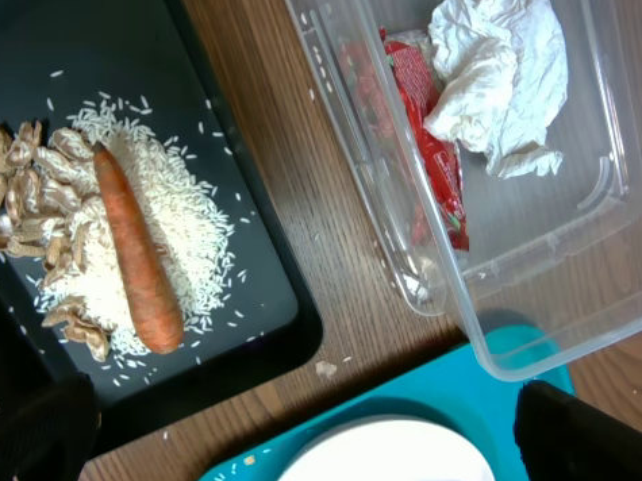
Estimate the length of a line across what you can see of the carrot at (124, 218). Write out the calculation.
True size ~ 12.8 cm
Edges: (99, 143), (169, 352)
Size in the image = sqrt((169 - 99)**2 + (352 - 143)**2) = 220 px
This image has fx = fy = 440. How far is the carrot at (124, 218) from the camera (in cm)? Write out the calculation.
Depth = focal length * true size / size in the image = 440 * 12.8 / 220 = 25.6 cm
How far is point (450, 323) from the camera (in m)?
0.322
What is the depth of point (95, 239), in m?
0.258
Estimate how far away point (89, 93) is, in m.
0.247
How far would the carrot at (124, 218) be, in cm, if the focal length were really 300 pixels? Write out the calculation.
Depth = focal length * true size / size in the image = 300 * 12.8 / 220 = 17.5 cm
